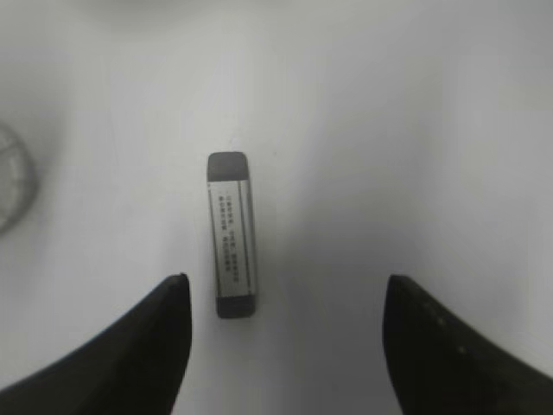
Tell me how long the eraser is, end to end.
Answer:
Roughly 68 millimeters.
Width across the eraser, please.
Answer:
Roughly 17 millimeters.
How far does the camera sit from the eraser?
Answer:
I'd say 166 millimeters.
